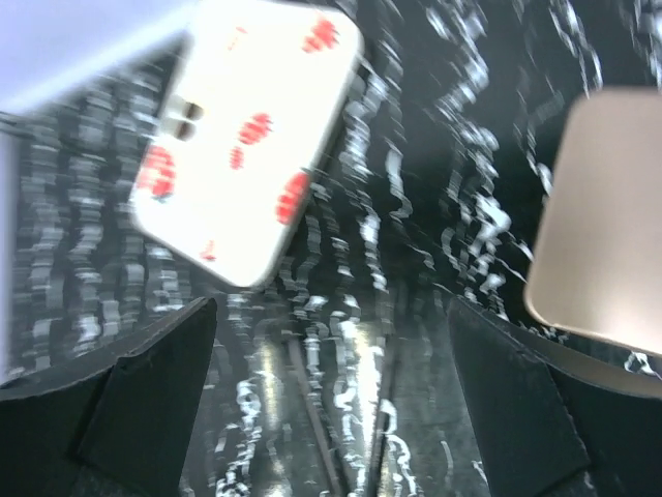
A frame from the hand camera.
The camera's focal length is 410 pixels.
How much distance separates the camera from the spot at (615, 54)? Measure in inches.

14.2 inches

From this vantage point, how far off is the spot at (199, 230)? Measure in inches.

21.6 inches

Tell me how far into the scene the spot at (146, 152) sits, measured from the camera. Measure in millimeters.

619 millimeters

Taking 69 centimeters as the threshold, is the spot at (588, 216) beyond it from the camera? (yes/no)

no

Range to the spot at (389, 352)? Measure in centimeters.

42.3 centimeters

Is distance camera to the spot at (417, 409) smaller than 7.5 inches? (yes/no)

no

